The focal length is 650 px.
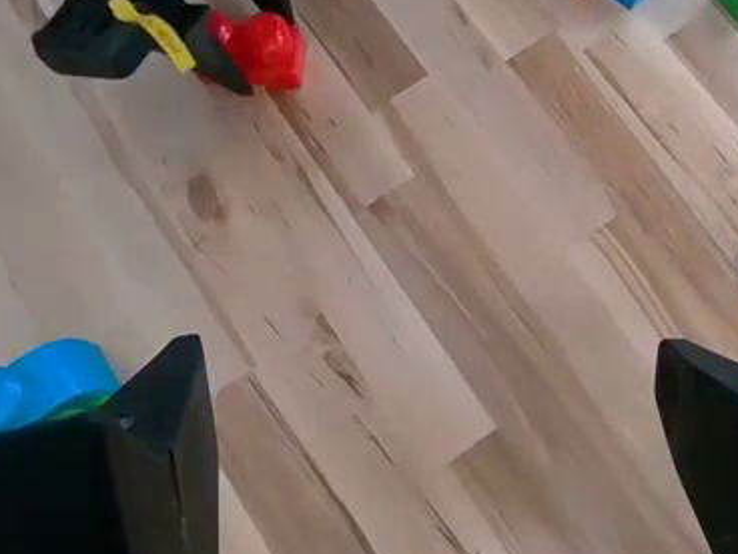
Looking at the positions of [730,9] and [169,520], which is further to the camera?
[730,9]

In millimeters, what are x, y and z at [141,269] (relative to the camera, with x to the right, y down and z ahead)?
(-127, -4, 389)

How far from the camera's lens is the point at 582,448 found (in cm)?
33.8

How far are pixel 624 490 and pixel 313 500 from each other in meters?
0.163

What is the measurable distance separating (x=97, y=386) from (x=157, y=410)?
297 mm

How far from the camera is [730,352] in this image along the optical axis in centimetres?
33.8

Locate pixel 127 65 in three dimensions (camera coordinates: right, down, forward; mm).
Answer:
(-110, -98, 313)

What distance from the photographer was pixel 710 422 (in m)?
0.087

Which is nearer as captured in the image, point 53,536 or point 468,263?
point 53,536

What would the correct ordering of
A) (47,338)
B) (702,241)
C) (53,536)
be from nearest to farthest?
(53,536) → (702,241) → (47,338)

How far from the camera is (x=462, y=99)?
38.9 centimetres

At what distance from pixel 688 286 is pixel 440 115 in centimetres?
17.6

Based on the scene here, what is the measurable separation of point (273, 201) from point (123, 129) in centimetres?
10.5

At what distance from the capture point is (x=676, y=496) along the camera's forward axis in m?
0.326

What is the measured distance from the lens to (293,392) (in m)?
0.363

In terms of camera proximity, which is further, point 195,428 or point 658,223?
point 658,223

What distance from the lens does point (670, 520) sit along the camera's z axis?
0.324 m

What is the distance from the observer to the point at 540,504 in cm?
33.5

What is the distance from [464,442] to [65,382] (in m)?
0.201

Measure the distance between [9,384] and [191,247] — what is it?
0.112 metres

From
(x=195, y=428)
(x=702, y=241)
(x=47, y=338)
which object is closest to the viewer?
(x=195, y=428)

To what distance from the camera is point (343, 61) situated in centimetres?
40.4

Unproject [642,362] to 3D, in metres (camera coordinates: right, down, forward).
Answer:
(0.150, 0.047, 0.343)
